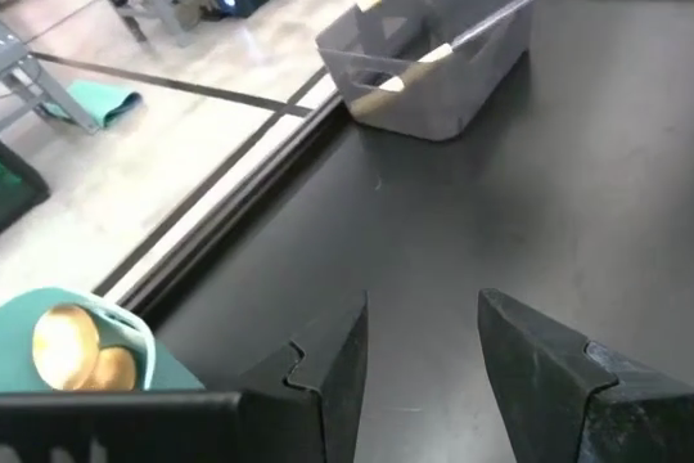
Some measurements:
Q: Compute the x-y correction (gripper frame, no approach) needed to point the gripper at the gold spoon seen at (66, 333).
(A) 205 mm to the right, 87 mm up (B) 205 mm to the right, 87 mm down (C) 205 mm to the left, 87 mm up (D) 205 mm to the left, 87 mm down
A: (D) 205 mm to the left, 87 mm down
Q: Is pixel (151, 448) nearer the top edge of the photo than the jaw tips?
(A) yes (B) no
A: (B) no
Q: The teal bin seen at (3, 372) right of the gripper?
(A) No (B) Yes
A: (A) No
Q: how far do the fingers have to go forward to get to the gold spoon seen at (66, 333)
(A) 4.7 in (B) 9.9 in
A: (A) 4.7 in
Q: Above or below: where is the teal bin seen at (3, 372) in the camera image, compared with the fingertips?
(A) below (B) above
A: (A) below
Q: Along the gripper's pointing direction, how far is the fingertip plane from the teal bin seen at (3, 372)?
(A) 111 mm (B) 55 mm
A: (A) 111 mm
